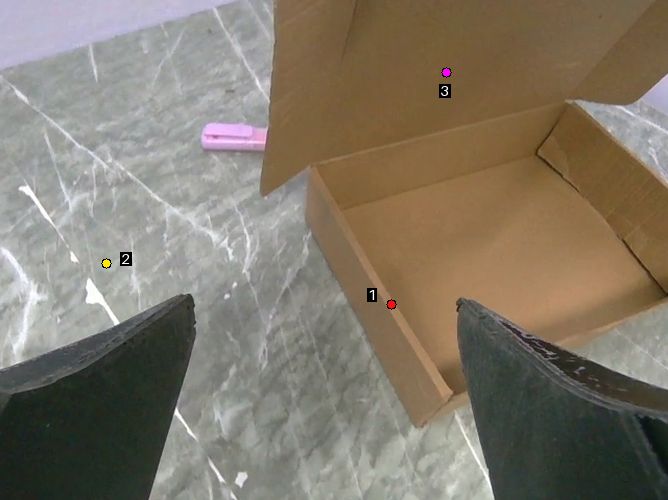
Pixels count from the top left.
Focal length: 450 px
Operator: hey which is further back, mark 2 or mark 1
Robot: mark 2
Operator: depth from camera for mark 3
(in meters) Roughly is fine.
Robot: 0.29
